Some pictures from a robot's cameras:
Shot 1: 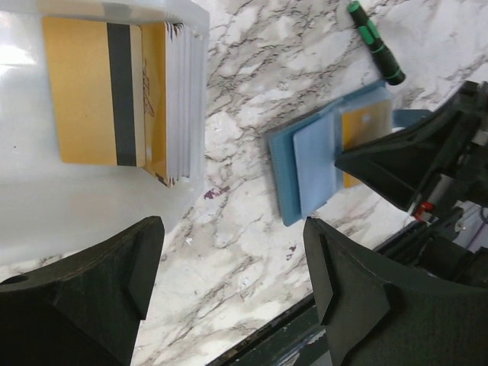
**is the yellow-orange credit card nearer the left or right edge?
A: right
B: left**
B

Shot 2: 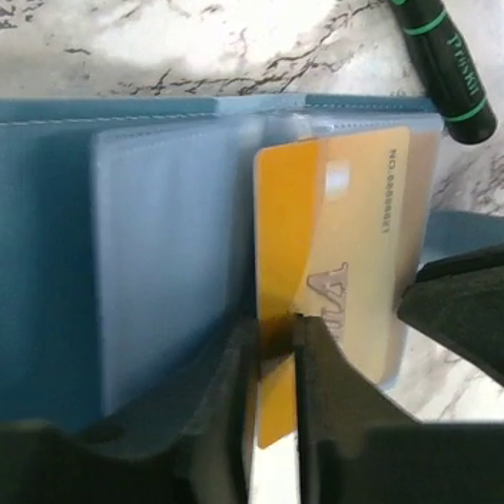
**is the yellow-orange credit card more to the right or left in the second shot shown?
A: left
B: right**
B

